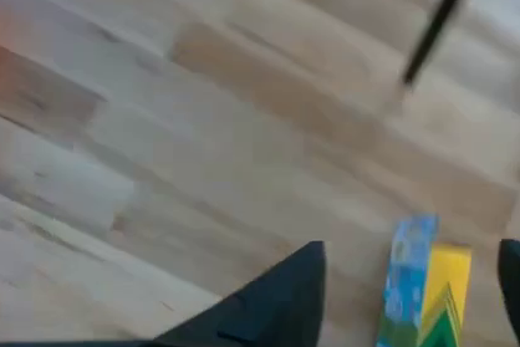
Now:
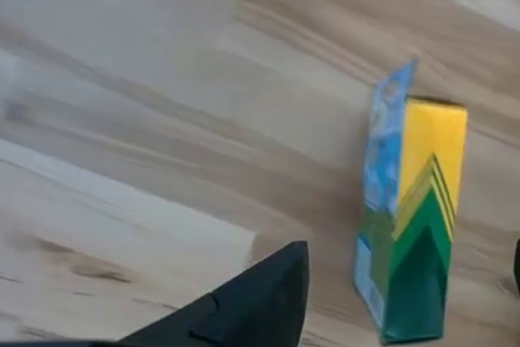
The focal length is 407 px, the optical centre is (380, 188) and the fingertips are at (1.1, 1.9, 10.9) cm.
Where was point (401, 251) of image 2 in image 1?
out of view
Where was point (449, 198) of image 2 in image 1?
[457, 315]
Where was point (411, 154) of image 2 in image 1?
[432, 283]
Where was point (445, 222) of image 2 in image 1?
[454, 334]
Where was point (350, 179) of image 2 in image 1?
[371, 290]
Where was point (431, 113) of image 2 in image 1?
[447, 253]
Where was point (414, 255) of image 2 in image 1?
out of view
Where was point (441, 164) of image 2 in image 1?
[452, 290]
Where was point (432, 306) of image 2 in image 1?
out of view
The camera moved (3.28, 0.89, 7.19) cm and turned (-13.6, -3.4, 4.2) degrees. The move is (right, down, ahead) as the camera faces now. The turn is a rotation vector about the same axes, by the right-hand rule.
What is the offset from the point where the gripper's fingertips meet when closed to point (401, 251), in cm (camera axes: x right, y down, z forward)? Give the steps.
In image 1: out of view, so can't triangulate
Depth by eye ≈ 15.9 cm
Right of the camera = (x - centre x) * depth / focal length = (401 - 380) * 15.9 / 407 = 0.8 cm
Down from the camera = (y - centre y) * depth / focal length = (251 - 188) * 15.9 / 407 = 2.5 cm
Offset = (right, down, depth) - fingertips = (0.8, 2.5, 15.9) - (1.1, 1.9, 10.9) = (-0.3, 0.6, 5.0) cm
Between the fingers? no
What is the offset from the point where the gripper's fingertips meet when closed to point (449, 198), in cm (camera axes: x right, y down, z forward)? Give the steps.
In image 1: (457, 315)
Lens distortion: small
Without the rotation = (457, 315) rotated by (13.6, 3.4, -4.2) degrees = (484, 209)
Shift in x = 484 - 449 = 35 px
Pixels from centre = 484 - 380 = 104 px
Depth = (focal length * move right - pixels from centre * move ahead) / shift = (407 * 3.28 - 104 * 7.19) / 35 = (1334.96 - 747.76) / 35 = 587.2 / 35 = 16.8 cm
Right of the camera = (x - centre x) * depth / focal length = (449 - 380) * 16.8 / 407 = 2.8 cm
Down from the camera = (y - centre y) * depth / focal length = (198 - 188) * 16.8 / 407 = 0.4 cm
Offset = (right, down, depth) - fingertips = (2.8, 0.4, 16.8) - (1.1, 1.9, 10.9) = (1.7, -1.5, 5.9) cm
Between the fingers? no
